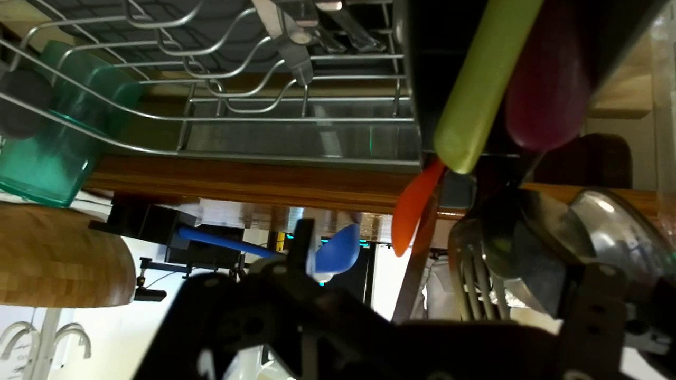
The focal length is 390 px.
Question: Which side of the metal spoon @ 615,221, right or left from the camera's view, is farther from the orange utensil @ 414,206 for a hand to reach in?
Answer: right

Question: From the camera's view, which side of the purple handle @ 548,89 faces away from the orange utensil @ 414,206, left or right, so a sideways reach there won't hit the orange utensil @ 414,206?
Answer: right

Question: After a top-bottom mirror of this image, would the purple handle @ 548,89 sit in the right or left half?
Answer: right

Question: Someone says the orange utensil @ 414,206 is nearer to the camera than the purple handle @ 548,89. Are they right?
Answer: no

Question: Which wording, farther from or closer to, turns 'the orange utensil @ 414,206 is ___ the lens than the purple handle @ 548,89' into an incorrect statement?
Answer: closer to

